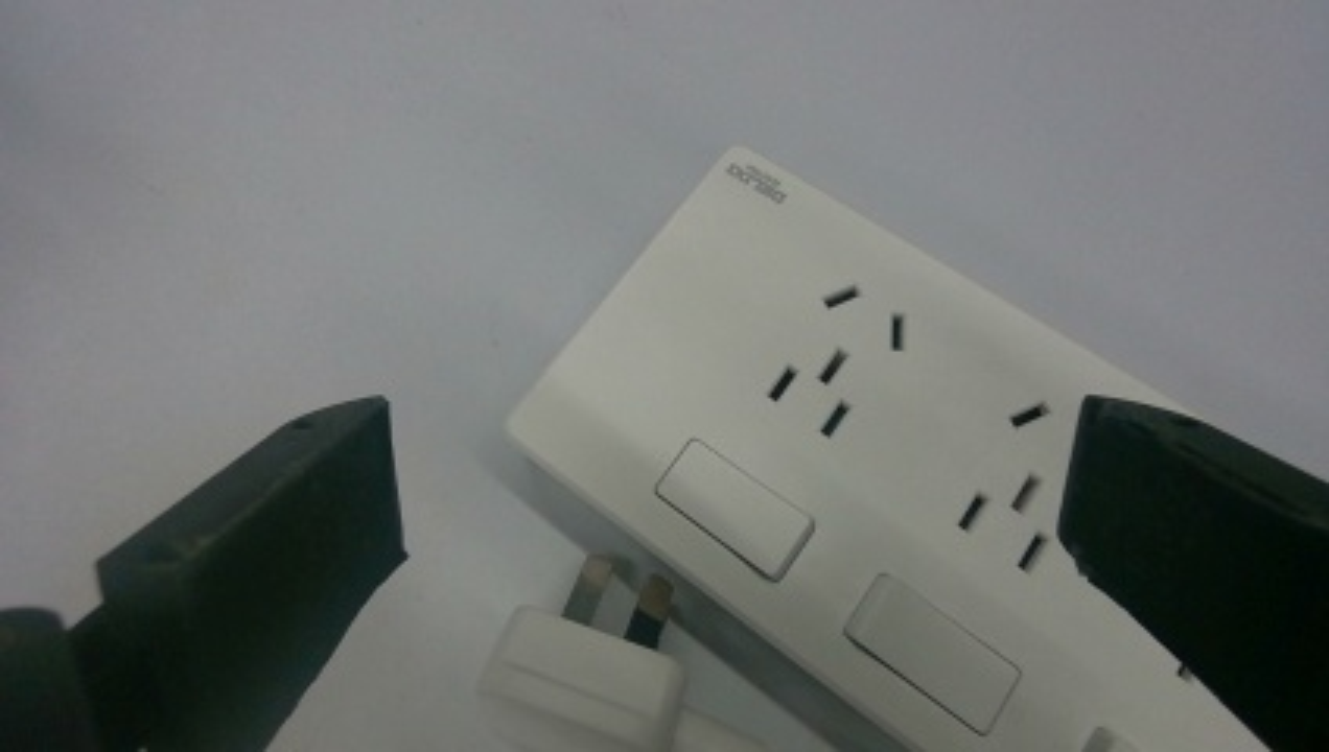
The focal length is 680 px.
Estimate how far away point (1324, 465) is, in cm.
15.1
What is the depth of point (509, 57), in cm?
19.8
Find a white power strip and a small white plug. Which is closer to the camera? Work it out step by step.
White power strip: at (800, 408), depth ≈ 13.8 cm
Small white plug: at (578, 690), depth ≈ 11.7 cm
Comparison: 11.7 < 13.8
Closer: small white plug
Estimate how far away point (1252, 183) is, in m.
0.171
